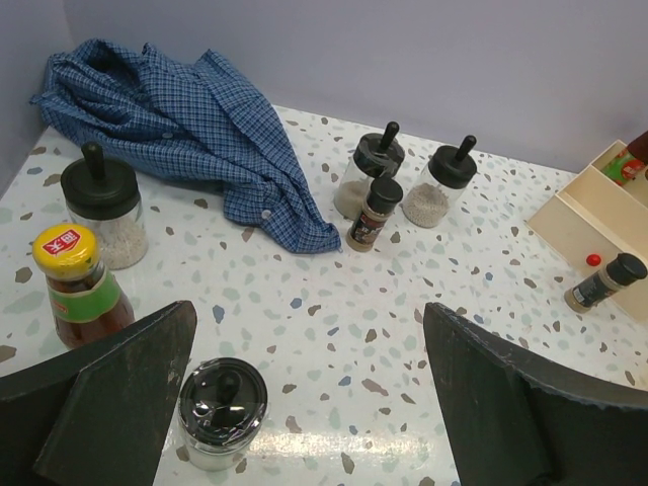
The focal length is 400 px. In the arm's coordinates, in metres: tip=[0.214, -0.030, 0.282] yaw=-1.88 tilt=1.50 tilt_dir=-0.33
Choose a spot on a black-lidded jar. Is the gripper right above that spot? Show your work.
Black-lidded jar: pixel (224, 395)
Where the gripper would land: (255, 422)
Gap right in the picture ≈ -0.024 m
Gap up in the picture ≈ 0.014 m
Picture right, in the arm's axes = (cos(yaw), sin(yaw)) = (cos(-1.88), sin(-1.88)) = (-0.304, -0.953)
Picture up, in the arm's axes = (-sin(yaw), cos(yaw)) = (0.953, -0.304)
Move = gap right * picture right + gap up * picture up = -0.024 * (-0.304, -0.953) + 0.014 * (0.953, -0.304) = (0.021, 0.019) m
Target = tip + move = (0.214, -0.030) + (0.021, 0.019) = (0.235, -0.011) m
Distance to move = sqrt(0.021^2 + 0.019^2) = 0.028 m
Lined up (within 0.02 m)? 0.028 >= 0.02, so no
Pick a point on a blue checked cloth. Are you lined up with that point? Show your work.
Blue checked cloth: pixel (183, 122)
Where the gripper would land: (255, 422)
Gap right in the picture ≈ -0.124 m
Gap up in the picture ≈ 0.353 m
Picture right, in the arm's axes = (cos(yaw), sin(yaw)) = (cos(-1.88), sin(-1.88)) = (-0.304, -0.953)
Picture up, in the arm's axes = (-sin(yaw), cos(yaw)) = (0.953, -0.304)
Move = gap right * picture right + gap up * picture up = -0.124 * (-0.304, -0.953) + 0.353 * (0.953, -0.304) = (0.374, 0.011) m
Target = tip + move = (0.214, -0.030) + (0.374, 0.011) = (0.588, -0.019) m
Distance to move = sqrt(0.374^2 + 0.011^2) = 0.374 m
Lined up (within 0.02 m)? 0.374 >= 0.02, so no
